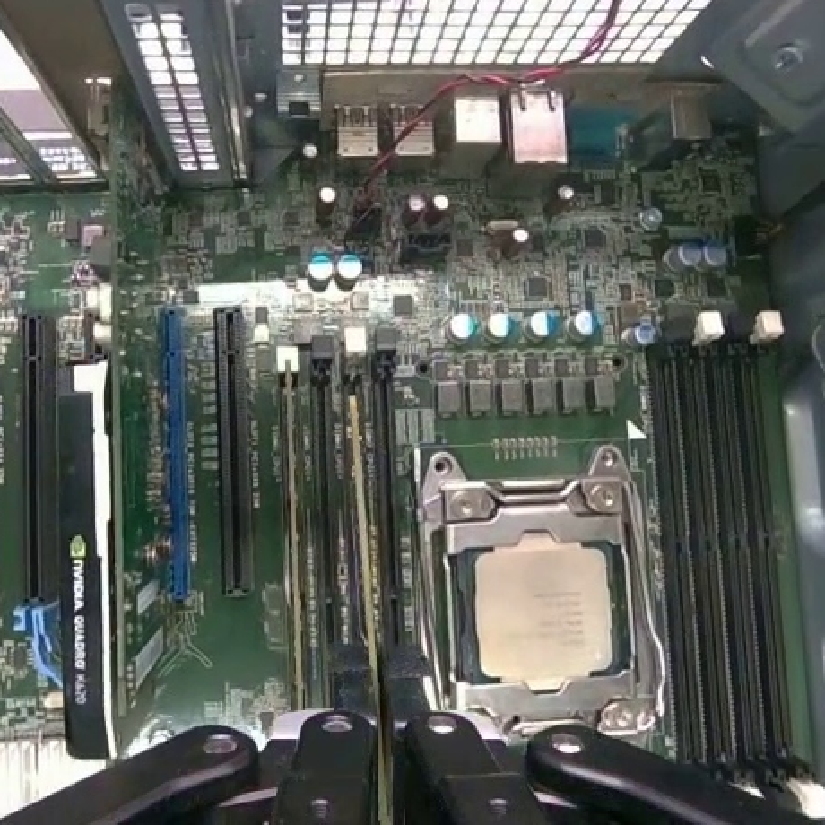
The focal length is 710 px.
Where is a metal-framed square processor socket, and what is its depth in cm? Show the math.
Position in the image: (538, 628)
Endpoints: (428, 597), (650, 589)
Apparent size = √((650 - 428)² + (597 - 589)²) = 222 px
Physical size ≈ 7.2 cm
Depth = focal length × physical size / apparent size = 710 × 7.2 / 222 = 23.0 cm
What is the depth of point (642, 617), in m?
0.229
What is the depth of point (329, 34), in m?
0.190
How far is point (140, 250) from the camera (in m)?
0.183
